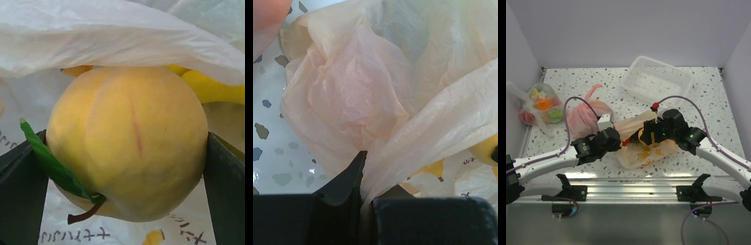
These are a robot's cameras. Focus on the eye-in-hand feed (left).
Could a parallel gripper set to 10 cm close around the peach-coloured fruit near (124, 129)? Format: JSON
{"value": true}
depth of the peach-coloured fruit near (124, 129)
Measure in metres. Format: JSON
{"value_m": 0.110}
